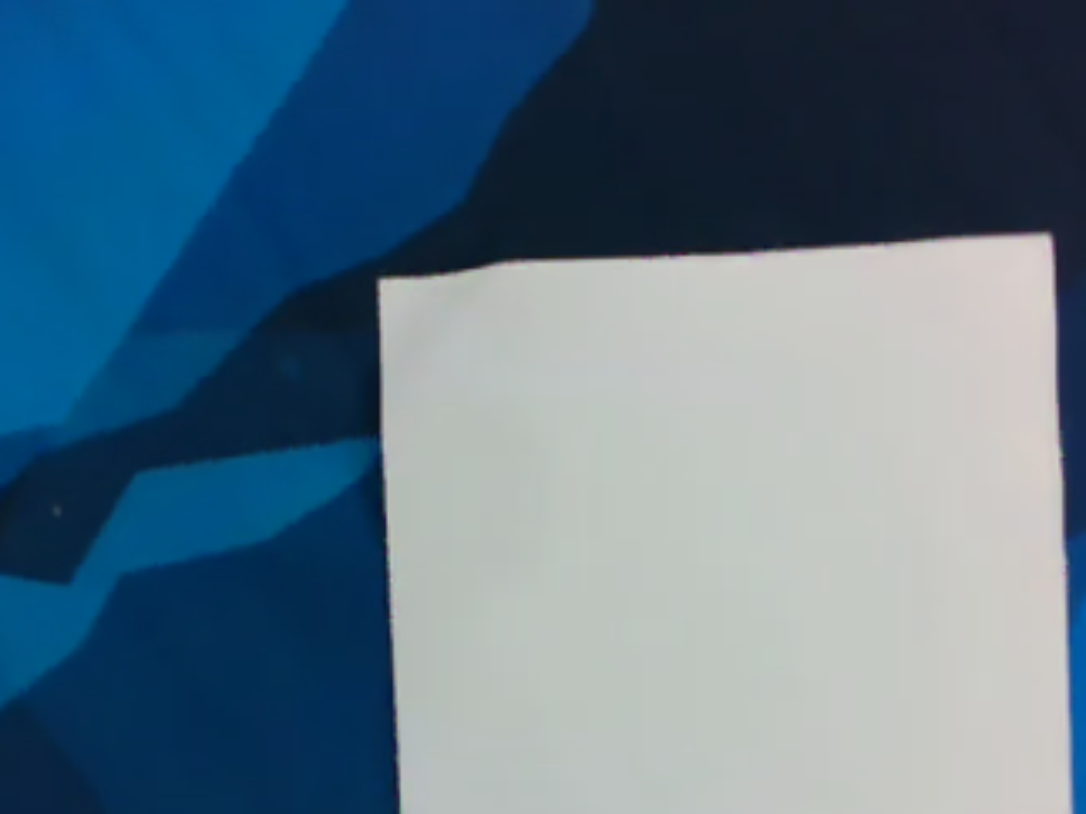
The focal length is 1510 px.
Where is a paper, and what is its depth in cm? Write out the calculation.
Position in the image: (724, 469)
Endpoints: (401, 736), (1066, 711)
Apparent size = √((1066 - 401)² + (736 - 711)²) = 665 px
Actual size ≈ 20.9 cm
Depth = focal length × actual size / apparent size = 1510 × 20.9 / 665 = 47.5 cm
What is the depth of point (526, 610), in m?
0.469
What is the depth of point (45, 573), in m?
0.462
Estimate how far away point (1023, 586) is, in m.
0.477
